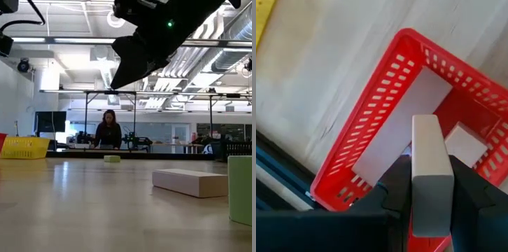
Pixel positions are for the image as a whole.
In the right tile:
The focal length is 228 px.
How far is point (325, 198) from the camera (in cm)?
19.4
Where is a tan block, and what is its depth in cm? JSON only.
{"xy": [430, 168], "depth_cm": 8.1}
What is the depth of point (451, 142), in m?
0.182
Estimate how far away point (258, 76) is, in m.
0.248
